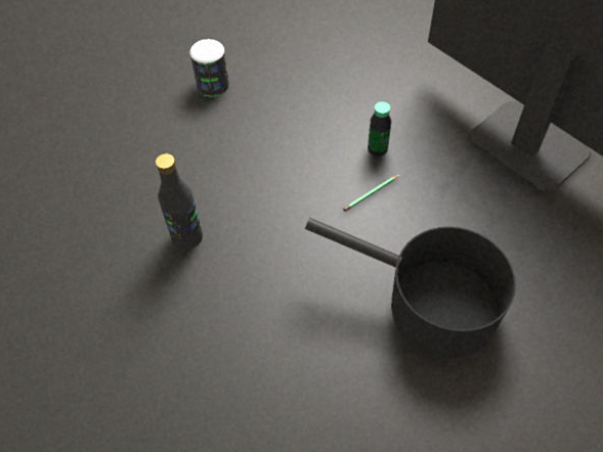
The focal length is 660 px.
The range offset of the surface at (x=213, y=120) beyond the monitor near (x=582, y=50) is 0.31 m.
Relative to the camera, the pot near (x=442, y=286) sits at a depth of 1.21 m.
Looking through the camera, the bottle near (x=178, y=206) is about 1.16 m away.
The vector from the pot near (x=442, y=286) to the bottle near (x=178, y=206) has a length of 0.50 m.
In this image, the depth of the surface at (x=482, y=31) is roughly 1.31 m.
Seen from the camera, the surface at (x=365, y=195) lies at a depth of 1.33 m.
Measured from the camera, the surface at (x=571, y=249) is 1.26 m away.
